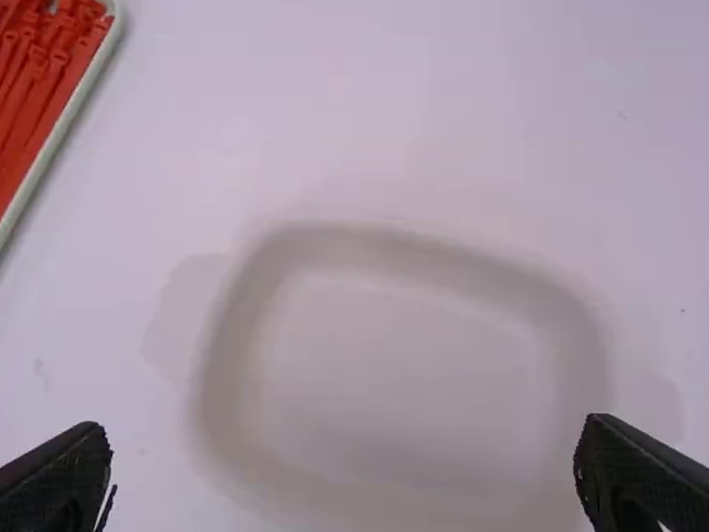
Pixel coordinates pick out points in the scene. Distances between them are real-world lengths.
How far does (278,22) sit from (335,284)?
20.1 centimetres

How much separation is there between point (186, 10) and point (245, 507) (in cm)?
32.8

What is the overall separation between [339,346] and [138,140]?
0.184 meters

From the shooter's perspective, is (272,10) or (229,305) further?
(272,10)

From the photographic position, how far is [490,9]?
0.352 meters

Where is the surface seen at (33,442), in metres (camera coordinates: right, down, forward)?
(-0.163, 0.090, 0.245)

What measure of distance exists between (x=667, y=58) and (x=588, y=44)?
0.174ft

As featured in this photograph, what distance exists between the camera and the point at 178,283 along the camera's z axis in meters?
0.276

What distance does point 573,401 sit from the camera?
24.3 centimetres

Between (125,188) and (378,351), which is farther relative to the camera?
(125,188)

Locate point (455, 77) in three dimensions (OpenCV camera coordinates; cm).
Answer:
(6.7, -12.5, 33.0)

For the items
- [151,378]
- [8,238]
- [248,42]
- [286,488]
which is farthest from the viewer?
[248,42]

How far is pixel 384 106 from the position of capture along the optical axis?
0.320 meters

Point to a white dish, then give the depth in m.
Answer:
(403, 249), 0.258 m

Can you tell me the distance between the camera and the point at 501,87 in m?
0.327

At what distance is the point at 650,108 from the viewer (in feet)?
1.057

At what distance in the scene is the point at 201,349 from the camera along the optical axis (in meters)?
0.224

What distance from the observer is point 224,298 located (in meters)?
0.233
